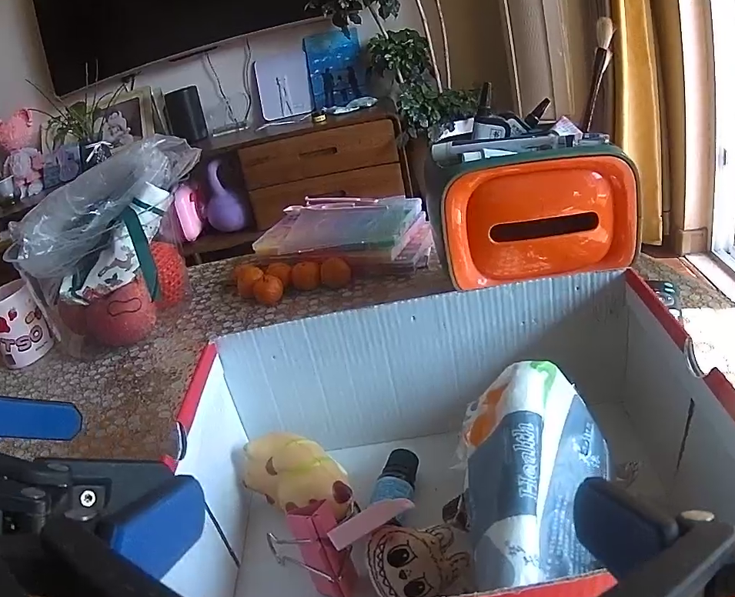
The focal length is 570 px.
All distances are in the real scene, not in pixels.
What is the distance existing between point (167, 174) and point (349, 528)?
49.6 cm

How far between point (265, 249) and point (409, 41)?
136.0cm

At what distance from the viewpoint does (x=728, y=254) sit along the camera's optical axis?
151.4cm

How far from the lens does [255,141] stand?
1.782 metres

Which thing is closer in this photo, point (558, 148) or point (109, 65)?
point (558, 148)

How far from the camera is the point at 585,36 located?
148.8 centimetres

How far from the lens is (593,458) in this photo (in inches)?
9.17

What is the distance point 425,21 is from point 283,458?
174.1 centimetres

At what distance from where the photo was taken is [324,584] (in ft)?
0.928

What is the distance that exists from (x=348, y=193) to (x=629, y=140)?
0.889 metres

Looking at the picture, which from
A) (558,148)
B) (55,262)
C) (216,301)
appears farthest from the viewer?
(216,301)

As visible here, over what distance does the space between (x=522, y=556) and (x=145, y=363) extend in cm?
50.0

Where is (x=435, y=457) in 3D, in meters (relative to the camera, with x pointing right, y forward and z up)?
(0.046, 0.375, -0.107)

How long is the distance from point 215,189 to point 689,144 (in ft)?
4.928

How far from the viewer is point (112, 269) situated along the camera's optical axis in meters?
0.594

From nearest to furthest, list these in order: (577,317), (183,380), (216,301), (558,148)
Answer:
1. (577,317)
2. (558,148)
3. (183,380)
4. (216,301)

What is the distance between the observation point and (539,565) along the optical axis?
18.1 centimetres

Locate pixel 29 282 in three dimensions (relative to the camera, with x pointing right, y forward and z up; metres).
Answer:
(-0.410, 0.611, 0.027)

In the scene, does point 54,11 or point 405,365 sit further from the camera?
point 54,11

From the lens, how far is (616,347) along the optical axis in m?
0.362

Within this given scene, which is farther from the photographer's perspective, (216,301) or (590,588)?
(216,301)

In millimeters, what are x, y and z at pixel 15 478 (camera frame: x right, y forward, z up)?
(-102, 137, -49)

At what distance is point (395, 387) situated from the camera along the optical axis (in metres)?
0.379
